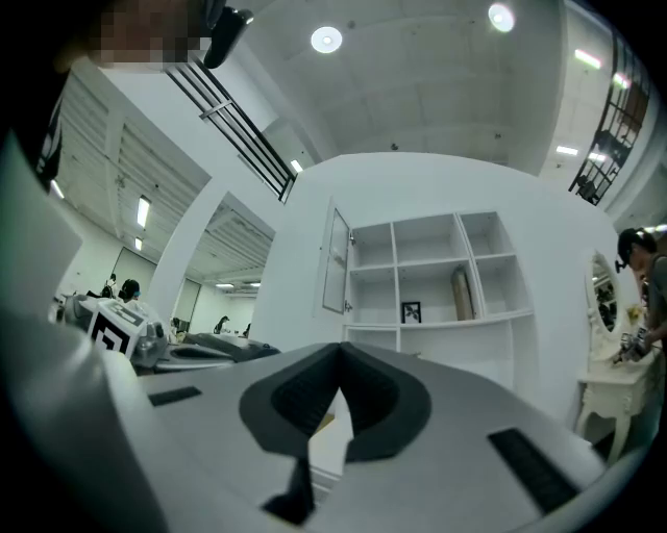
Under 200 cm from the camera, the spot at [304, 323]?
yes

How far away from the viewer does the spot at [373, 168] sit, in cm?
~169.6 cm

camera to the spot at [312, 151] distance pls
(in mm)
~3241 mm

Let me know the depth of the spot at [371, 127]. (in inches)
~141.2 in

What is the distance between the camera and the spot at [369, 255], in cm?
~119.1 cm

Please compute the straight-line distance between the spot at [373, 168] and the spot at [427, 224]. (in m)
~1.192 m

